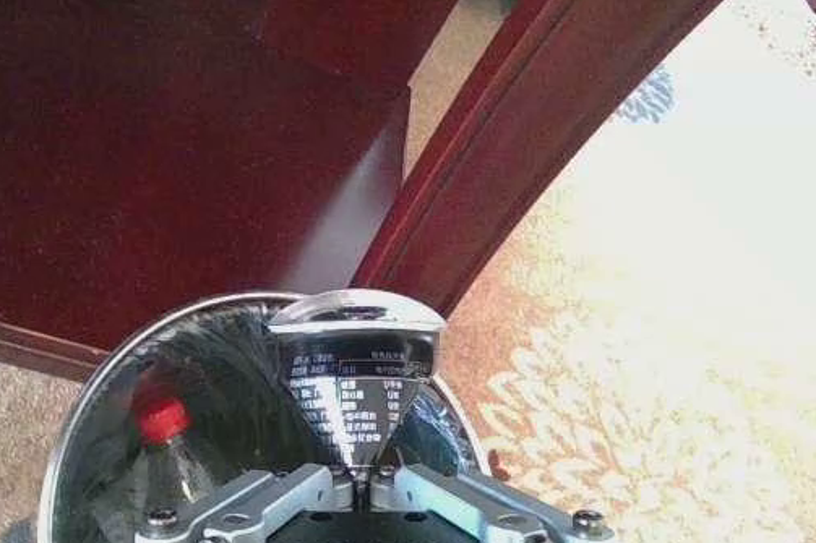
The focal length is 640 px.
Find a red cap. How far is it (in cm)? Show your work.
Location: (164, 419)
Opposite edges: (139, 427), (186, 415)
Size in pixels = √((186 - 139)² + (427 - 415)²) = 49 px
Physical size ≈ 2.7 cm
Depth = focal length · physical size / size in pixels = 640 · 2.7 / 49 = 35.3 cm
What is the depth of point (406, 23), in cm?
71.6
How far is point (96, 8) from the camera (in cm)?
68.6
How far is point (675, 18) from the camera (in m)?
0.294
